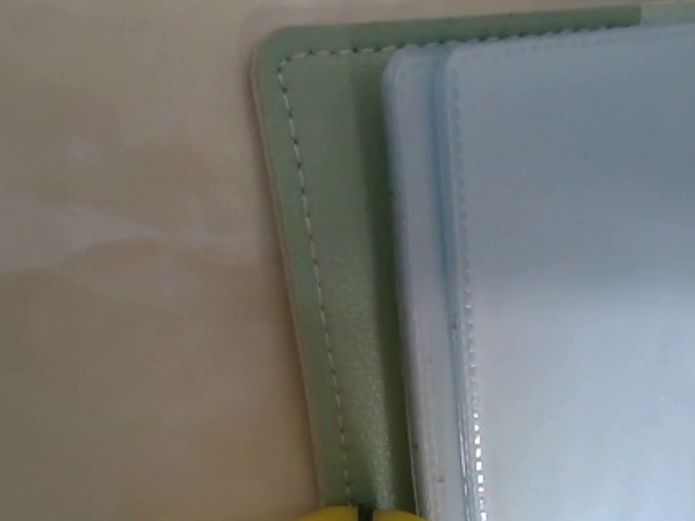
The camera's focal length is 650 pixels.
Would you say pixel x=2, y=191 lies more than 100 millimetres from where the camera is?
nope

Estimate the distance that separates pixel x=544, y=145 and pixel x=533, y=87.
8 millimetres

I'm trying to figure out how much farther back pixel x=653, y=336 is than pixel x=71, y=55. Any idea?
32 millimetres

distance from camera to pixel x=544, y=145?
91 millimetres

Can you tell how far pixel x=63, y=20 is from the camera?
71 millimetres

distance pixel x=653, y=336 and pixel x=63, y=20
95 millimetres

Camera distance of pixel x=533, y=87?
89 millimetres

